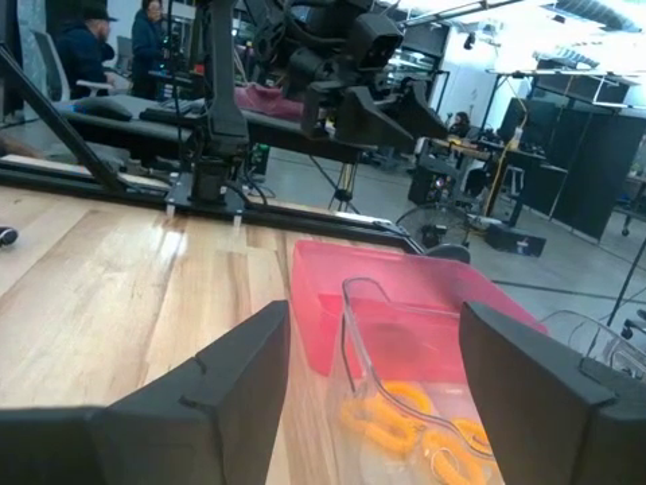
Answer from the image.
<question>The spot at pixel column 280, row 379 vs the spot at pixel column 586, row 74: is the first one farther from the camera?</question>
<answer>No</answer>
<question>Give me the range from the camera to the spot at pixel column 150, row 148.</question>
<answer>102.0 centimeters</answer>
<question>depth from camera for the spot at pixel column 446, row 336</question>
<answer>40.5 centimeters</answer>
<question>The spot at pixel column 446, row 336 from the spot at pixel column 232, row 209, distance?</question>
<answer>44.3 centimeters</answer>
<question>I'd like the distance from the camera to the spot at pixel column 560, row 388.</question>
<answer>6.6 centimeters</answer>
